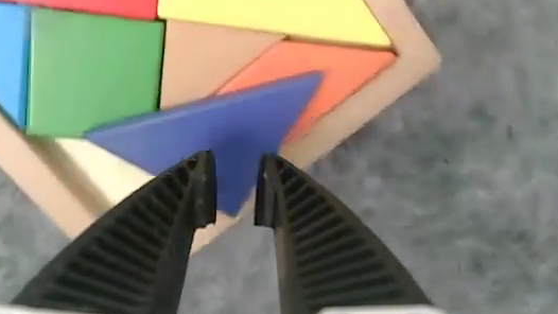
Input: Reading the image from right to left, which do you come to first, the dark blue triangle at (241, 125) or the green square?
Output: the dark blue triangle
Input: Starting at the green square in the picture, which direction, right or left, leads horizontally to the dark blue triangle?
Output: right
